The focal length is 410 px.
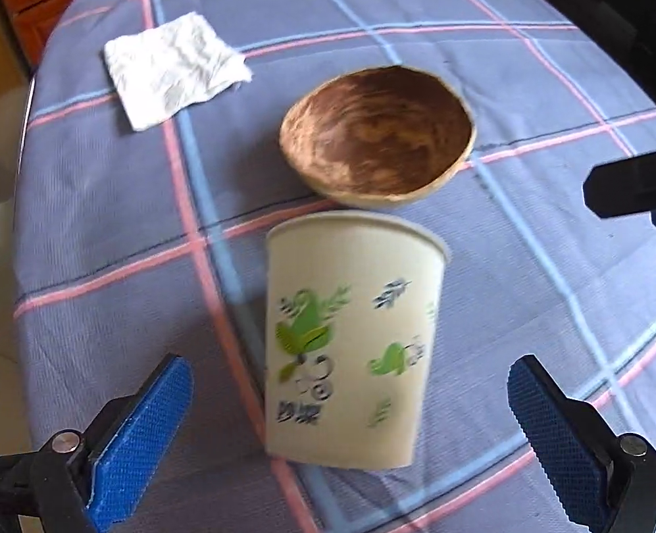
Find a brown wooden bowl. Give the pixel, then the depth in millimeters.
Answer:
(378, 143), 236 millimeters

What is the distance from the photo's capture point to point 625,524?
1.70 inches

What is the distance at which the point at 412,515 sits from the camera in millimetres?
152

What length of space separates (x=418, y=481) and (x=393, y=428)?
51mm

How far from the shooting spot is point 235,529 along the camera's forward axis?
5.70 inches

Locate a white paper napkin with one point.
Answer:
[176, 69]

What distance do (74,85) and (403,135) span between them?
0.257 meters

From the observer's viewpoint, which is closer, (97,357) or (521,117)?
(97,357)

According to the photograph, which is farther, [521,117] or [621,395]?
[521,117]

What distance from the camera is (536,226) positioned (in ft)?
0.732

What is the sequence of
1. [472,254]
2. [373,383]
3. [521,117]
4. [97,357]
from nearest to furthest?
[373,383] → [97,357] → [472,254] → [521,117]

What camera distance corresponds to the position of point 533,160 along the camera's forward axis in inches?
9.74

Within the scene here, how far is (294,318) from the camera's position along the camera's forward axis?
0.132 metres

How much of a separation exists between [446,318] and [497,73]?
0.740 ft

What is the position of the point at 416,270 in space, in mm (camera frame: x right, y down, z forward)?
(31, 1, 141)

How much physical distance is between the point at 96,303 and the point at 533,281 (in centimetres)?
23.4

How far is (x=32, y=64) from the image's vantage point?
811mm

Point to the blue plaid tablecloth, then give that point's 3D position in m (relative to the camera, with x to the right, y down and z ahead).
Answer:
(524, 283), at (0.108, 0.010, 0.205)

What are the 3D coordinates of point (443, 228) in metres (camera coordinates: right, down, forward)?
(0.063, -0.021, 0.217)

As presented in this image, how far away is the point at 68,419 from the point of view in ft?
0.512
